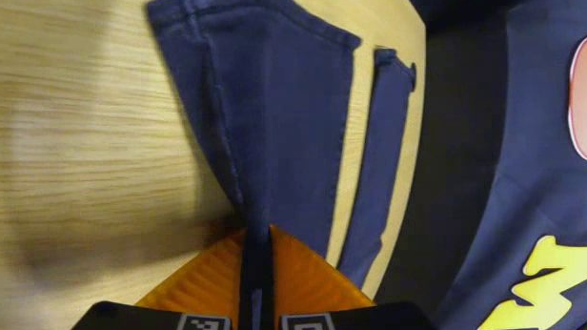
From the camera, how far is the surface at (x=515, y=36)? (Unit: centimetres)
Maybe 47.0 centimetres.

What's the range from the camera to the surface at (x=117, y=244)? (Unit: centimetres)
Close to 11.0 centimetres.

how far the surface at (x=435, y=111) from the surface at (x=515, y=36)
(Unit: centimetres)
My estimate is 27.2 centimetres.

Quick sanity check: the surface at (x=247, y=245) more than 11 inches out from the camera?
No

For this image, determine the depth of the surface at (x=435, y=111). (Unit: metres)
The camera is 0.622 metres from the surface at (x=435, y=111).

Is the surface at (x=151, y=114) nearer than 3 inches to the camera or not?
No

